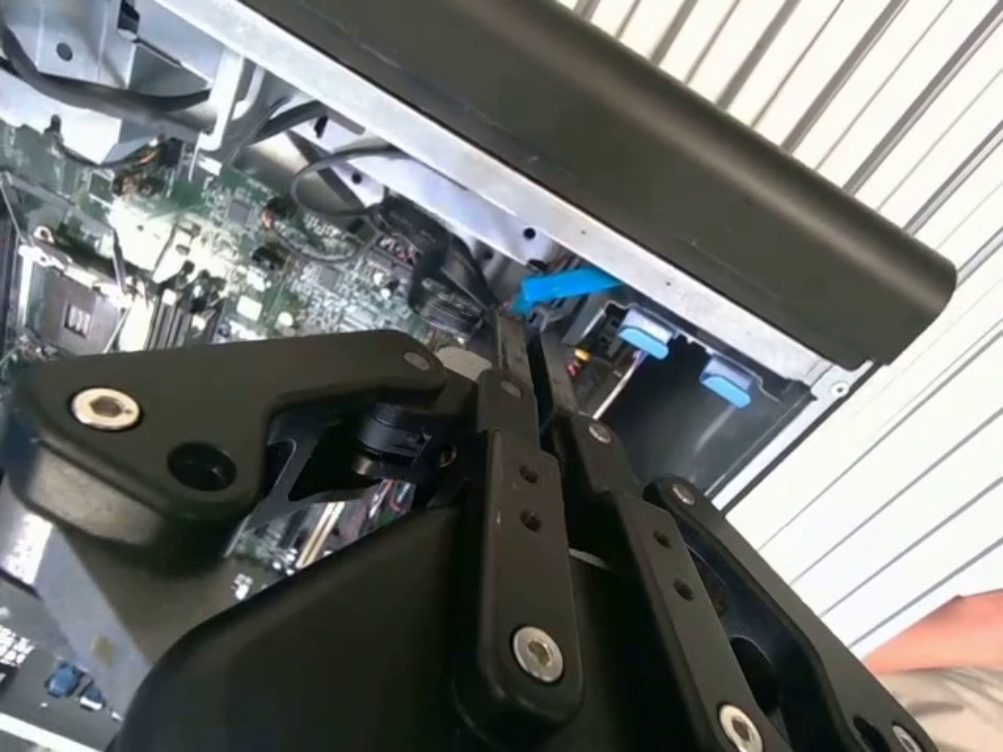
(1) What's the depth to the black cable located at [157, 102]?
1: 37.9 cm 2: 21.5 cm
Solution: 2
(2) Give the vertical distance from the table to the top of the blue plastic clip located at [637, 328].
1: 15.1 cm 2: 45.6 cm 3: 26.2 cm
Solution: 1
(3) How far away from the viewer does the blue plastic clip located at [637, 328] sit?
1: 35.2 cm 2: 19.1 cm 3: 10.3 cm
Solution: 2
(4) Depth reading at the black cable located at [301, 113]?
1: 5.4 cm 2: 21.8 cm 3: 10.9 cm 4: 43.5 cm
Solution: 2
